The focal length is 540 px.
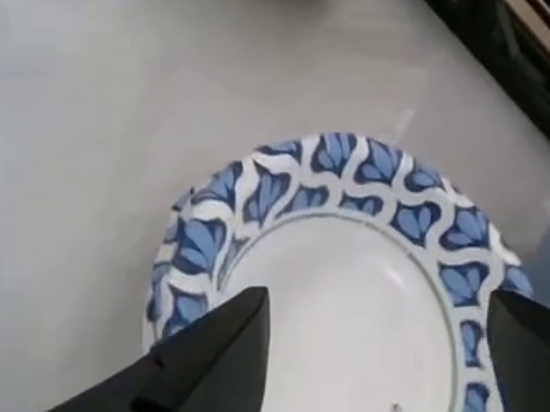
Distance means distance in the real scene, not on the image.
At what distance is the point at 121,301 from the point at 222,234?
0.231 ft

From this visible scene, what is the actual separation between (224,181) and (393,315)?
0.125 m

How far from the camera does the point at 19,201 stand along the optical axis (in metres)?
0.248

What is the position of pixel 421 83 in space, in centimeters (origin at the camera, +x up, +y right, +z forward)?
(9.5, 11.4, 40.8)

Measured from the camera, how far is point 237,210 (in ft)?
0.710

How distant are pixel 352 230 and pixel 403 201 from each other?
3.1 cm

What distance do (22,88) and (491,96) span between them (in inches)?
13.87

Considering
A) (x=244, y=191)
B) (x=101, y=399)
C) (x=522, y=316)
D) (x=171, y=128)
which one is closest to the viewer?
(x=101, y=399)

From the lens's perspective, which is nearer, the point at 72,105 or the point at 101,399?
the point at 101,399

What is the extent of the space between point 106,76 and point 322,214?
13.3 cm

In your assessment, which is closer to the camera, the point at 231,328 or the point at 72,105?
the point at 231,328

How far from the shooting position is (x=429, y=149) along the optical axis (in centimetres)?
37.9

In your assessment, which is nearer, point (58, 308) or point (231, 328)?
point (231, 328)

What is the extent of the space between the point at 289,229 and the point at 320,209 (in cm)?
1.9

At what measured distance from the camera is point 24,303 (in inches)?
9.14

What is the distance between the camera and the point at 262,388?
9.7 cm

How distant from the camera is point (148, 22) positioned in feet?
1.041

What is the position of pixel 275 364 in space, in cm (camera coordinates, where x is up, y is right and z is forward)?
(-7.3, 0.1, 24.5)

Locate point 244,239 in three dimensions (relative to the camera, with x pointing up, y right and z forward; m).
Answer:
(-0.015, -0.013, 0.237)

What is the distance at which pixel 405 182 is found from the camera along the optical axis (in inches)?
10.47

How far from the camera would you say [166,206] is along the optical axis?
0.274m

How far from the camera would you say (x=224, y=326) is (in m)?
0.085

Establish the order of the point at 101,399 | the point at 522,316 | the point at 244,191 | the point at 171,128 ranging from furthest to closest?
the point at 171,128 > the point at 244,191 > the point at 522,316 > the point at 101,399
